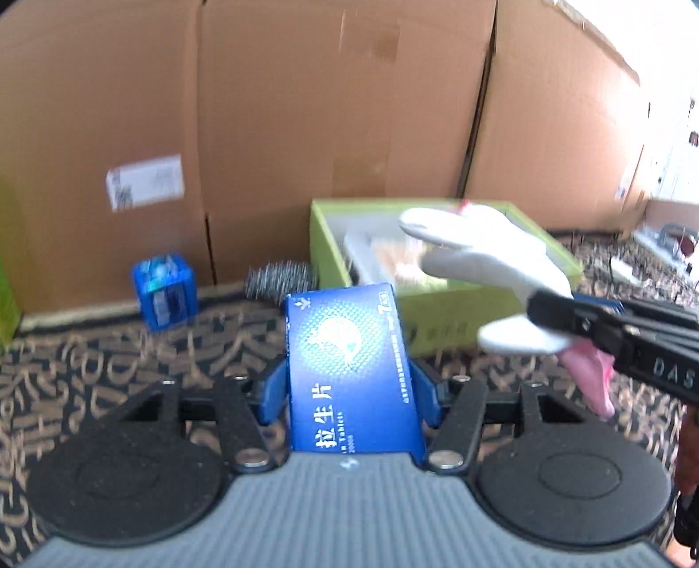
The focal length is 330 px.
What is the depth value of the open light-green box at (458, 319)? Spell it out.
Two hundred eighty-five millimetres
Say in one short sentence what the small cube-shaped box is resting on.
The small cube-shaped box is on the patterned cloth.
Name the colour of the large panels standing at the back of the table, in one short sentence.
The large panels at the back are brown.
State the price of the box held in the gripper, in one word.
Unknown
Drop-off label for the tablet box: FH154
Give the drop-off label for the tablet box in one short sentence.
The drop-off label for the tablet box is FH154.
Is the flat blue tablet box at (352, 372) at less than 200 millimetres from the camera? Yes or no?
Yes
